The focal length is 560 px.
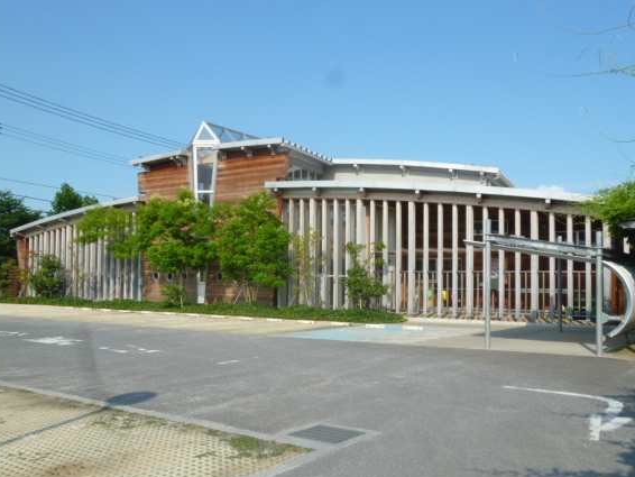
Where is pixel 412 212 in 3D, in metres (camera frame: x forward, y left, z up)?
(24.04, -4.08, 1.11)

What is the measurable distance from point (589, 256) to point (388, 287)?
11548 mm

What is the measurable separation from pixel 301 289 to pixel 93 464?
69.3ft

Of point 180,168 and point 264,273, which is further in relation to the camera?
point 180,168

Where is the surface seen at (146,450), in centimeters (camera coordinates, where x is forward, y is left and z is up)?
(550, 168, -209)

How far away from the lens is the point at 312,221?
26.1 m

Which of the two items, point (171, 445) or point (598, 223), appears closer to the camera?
point (171, 445)

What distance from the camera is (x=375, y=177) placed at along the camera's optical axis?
30.8 metres

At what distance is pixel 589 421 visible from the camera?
6607mm

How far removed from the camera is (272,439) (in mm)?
5894

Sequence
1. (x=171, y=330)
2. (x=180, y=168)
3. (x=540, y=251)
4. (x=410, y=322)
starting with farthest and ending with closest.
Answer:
(x=180, y=168), (x=410, y=322), (x=171, y=330), (x=540, y=251)

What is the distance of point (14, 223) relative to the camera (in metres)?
58.1

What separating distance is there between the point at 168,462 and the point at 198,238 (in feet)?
83.1

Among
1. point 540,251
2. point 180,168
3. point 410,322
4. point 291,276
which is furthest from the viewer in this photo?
point 180,168

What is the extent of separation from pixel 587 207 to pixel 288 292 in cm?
1581

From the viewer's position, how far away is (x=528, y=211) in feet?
73.5

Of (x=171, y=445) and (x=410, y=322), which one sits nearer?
(x=171, y=445)

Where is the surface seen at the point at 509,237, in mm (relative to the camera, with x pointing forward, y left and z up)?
(13792, -4776, 28)

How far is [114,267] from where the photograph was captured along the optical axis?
35.3 meters

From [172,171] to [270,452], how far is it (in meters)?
28.6

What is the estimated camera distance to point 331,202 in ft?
86.4

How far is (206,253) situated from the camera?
28.2 m

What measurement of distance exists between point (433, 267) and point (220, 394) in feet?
65.1
